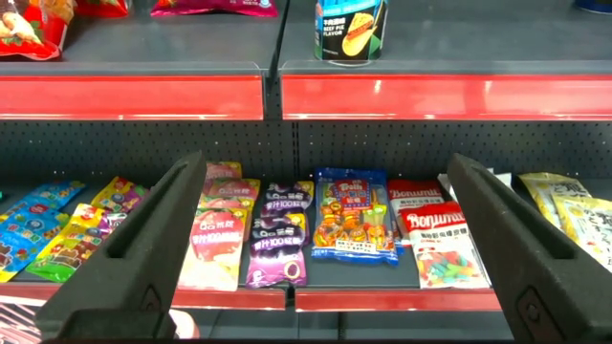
the point at <534, 273> depth value = 8.3 cm
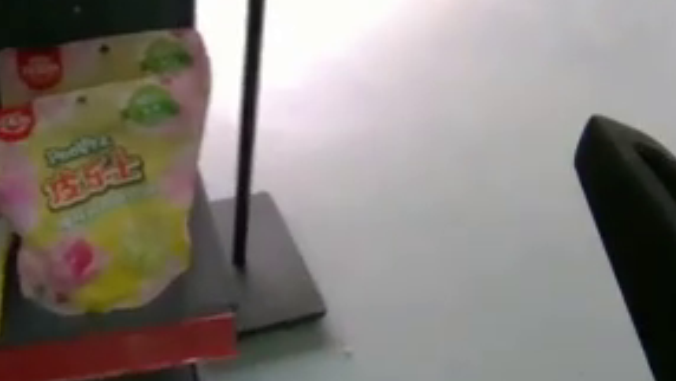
the point at <91, 360> depth value = 65.4 cm
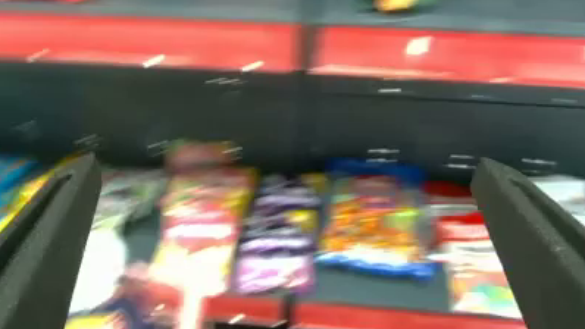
the point at <562, 81> depth value = 43.8 cm
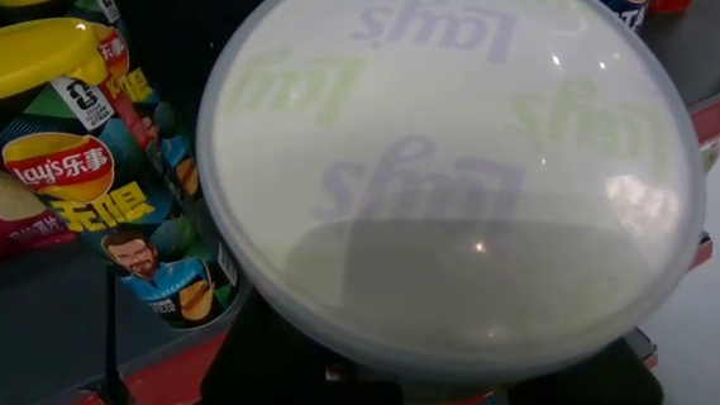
the point at <105, 343> depth value = 31.8 cm
